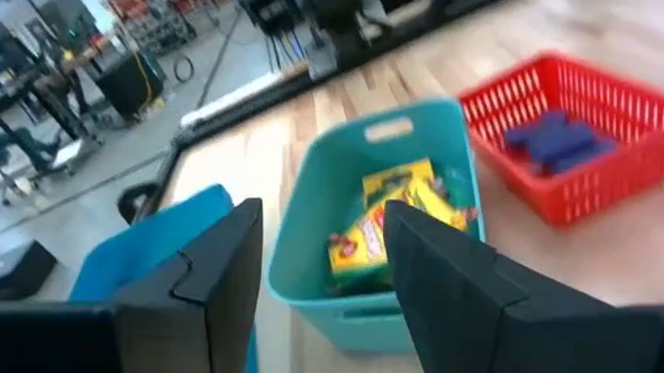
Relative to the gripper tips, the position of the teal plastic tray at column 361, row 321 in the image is lower.
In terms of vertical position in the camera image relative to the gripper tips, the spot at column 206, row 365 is further down.
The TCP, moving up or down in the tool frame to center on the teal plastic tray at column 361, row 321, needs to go 5 inches down.
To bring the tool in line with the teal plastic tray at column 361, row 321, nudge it right.
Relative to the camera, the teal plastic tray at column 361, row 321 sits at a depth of 10 inches.
